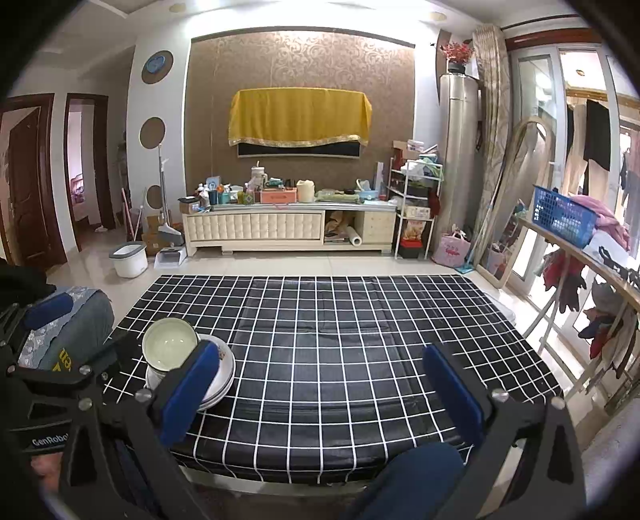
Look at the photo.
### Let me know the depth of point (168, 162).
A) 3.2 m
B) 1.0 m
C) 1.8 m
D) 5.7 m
C

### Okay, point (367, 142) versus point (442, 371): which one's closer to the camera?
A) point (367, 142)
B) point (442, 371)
B

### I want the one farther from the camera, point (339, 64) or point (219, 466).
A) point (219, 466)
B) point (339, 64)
B

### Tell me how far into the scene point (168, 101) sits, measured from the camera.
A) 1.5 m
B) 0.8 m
A

